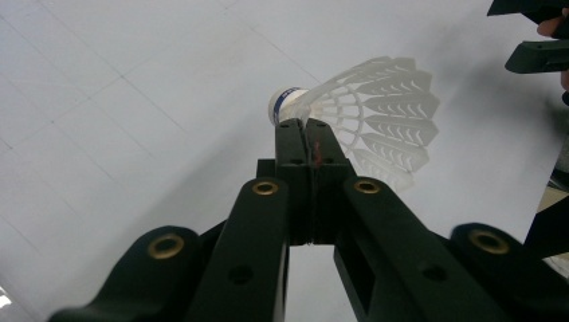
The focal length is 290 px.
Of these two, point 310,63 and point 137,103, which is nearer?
point 137,103

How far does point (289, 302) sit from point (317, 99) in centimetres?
13.7

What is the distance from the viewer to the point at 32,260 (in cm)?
17.8

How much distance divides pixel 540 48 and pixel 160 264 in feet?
0.86

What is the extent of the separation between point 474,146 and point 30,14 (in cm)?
40.9

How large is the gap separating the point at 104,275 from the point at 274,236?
0.568 ft

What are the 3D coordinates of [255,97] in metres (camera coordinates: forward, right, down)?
(0.253, -0.025, -0.055)

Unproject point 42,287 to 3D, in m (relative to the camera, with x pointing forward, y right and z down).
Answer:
(0.174, -0.146, 0.076)

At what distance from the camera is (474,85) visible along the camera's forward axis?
309 millimetres

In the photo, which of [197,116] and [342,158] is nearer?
[342,158]

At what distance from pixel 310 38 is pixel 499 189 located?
0.23 m

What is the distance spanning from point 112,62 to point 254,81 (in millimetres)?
117

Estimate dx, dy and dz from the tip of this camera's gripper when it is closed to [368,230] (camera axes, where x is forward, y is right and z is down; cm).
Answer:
(-4.3, 1.4, 2.0)

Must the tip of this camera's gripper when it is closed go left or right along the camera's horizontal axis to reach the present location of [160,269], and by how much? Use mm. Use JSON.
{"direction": "left", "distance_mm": 29}

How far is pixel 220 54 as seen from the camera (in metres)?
0.26

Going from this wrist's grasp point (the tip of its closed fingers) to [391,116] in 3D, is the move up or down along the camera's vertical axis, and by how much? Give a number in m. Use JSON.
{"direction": "up", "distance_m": 0.019}

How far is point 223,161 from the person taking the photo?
22.6 centimetres

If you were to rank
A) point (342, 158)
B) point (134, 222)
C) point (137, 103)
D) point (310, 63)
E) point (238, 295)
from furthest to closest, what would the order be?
1. point (310, 63)
2. point (137, 103)
3. point (134, 222)
4. point (342, 158)
5. point (238, 295)

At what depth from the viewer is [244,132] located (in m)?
0.24

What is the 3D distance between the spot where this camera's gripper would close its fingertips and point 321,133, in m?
0.01

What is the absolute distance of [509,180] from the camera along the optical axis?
27.3 centimetres

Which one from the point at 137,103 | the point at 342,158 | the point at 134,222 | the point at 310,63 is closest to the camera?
the point at 342,158

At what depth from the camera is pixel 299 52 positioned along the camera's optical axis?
280 millimetres

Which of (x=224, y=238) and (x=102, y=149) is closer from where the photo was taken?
(x=224, y=238)

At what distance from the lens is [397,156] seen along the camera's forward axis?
159mm

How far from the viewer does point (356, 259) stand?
0.08 metres

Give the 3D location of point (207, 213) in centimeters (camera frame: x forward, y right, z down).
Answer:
(20.9, -5.6, 3.8)
